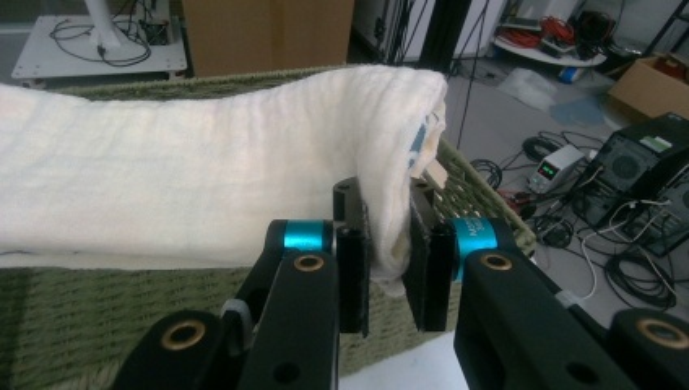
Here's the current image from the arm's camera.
**Question:** How far are the spot at pixel <147, 31> and the spot at pixel <153, 72> from each other?
(a) 2.1 feet
(b) 1.1 feet
**Answer:** b

**Question:** Quick check: how far is the spot at pixel <564, 220> from the spot at pixel <688, 161>?
(a) 4.2 feet
(b) 1.4 feet
(c) 0.8 feet
(d) 2.5 feet
**Answer:** b

**Question:** So how far is the spot at pixel <147, 303> from the spot at pixel <140, 75>?
(a) 4.1 feet
(b) 8.5 feet
(c) 5.9 feet
(d) 12.2 feet
**Answer:** c

**Question:** Compared with the spot at pixel <147, 31>, is the spot at pixel <688, 161> closer to the camera?
(a) No
(b) Yes
**Answer:** b

**Question:** From the camera, how far is the spot at pixel <140, 75>?
(a) 3.6 feet
(b) 8.7 feet
(c) 13.4 feet
(d) 5.6 feet
**Answer:** d

